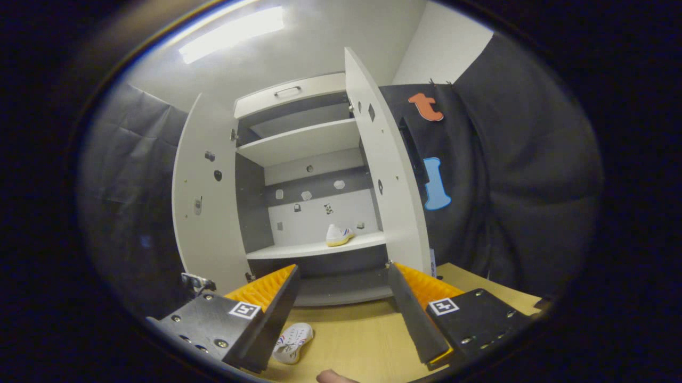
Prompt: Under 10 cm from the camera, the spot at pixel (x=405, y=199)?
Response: No.

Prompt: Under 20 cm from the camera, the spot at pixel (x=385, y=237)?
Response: No.

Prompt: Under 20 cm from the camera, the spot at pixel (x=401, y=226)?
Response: No.

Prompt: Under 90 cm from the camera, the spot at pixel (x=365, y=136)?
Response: Yes.

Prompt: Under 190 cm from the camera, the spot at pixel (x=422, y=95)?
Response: Yes.

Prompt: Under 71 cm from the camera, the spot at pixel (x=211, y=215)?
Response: Yes.

